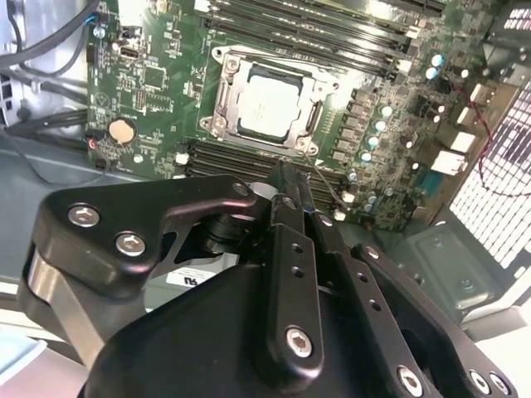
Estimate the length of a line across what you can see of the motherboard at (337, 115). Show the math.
Physical size ≈ 31.5 cm
Edge pixels: (89, 115), (476, 115)
Size in the image = 476 − 89 = 387 px
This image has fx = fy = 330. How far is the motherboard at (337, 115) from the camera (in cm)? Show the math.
Depth = focal length × physical size / size in the image = 330 × 31.5 / 387 = 26.9 cm
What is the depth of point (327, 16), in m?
0.235
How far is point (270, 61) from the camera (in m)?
0.250
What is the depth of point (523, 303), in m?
0.190
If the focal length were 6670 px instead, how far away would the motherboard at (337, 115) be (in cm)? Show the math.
Depth = focal length × physical size / size in the image = 6670 × 31.5 / 387 = 542.9 cm
